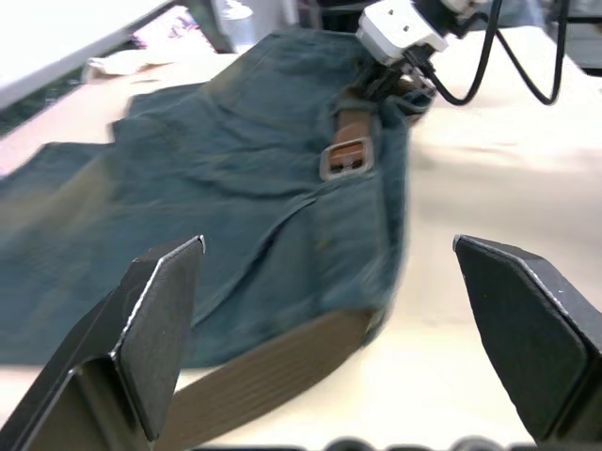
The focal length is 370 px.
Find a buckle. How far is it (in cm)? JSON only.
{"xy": [337, 164], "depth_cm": 32.3}
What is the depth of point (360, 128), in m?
0.342
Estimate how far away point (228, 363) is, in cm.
21.4
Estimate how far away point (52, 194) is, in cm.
37.6
